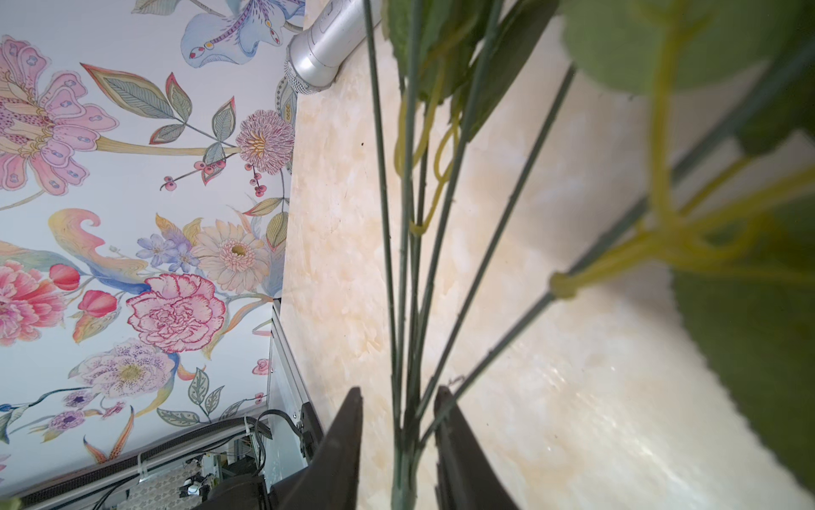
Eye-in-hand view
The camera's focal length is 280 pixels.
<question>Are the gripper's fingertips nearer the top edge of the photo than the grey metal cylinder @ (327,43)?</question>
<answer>No</answer>
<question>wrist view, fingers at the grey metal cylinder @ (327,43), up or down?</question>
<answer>Up</answer>
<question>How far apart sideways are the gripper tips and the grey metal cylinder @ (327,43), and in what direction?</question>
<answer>6.0 cm left</answer>
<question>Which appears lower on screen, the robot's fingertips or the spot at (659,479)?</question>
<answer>The spot at (659,479)</answer>
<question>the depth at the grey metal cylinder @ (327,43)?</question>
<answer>~23.3 cm</answer>
